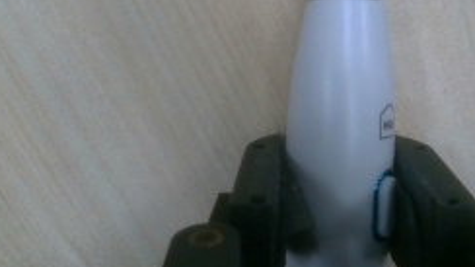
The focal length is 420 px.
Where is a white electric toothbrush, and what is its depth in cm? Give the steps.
Location: (339, 115)
Edge pixels: (286, 139), (393, 141)
Size in pixels = √((393 - 286)² + (141 - 139)²) = 107 px
Real size ≈ 2.1 cm
Distance = focal length × real size / size in pixels = 420 × 2.1 / 107 = 8.2 cm
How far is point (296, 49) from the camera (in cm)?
9.7
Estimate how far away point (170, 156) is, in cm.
11.0
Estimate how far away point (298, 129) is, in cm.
8.4
